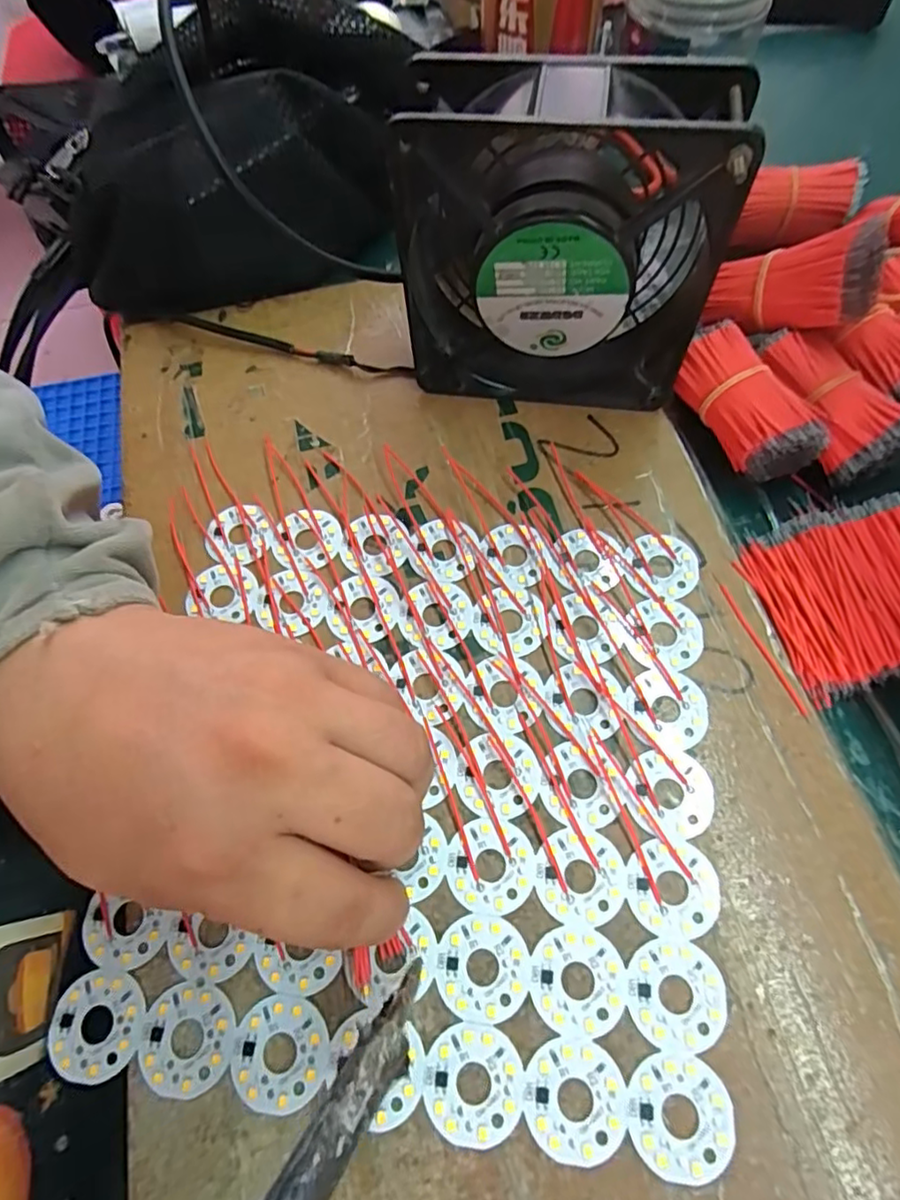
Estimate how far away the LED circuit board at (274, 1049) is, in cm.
18.7
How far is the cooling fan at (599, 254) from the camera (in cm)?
24.4
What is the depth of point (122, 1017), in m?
0.190
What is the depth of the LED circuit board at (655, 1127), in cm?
17.5
